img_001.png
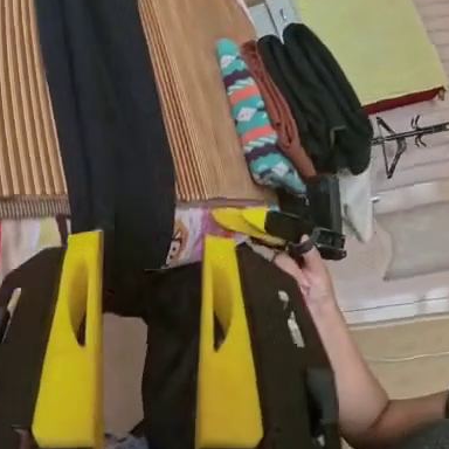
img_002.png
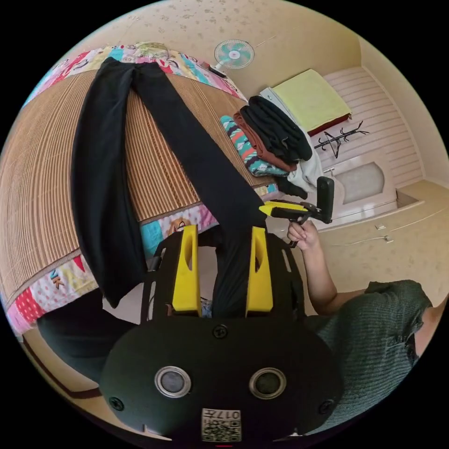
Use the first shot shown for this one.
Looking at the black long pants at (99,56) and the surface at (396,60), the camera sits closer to the black long pants at (99,56).
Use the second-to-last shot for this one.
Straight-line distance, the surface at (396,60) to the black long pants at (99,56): 2.44 m.
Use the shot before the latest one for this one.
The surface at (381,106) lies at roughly 2.25 m from the camera.
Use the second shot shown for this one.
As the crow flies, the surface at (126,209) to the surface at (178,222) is 0.12 m.
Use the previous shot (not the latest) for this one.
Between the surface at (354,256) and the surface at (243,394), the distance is 2.71 m.
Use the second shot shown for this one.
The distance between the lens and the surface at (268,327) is 0.05 m.
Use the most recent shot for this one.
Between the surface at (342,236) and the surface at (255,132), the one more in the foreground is the surface at (255,132).
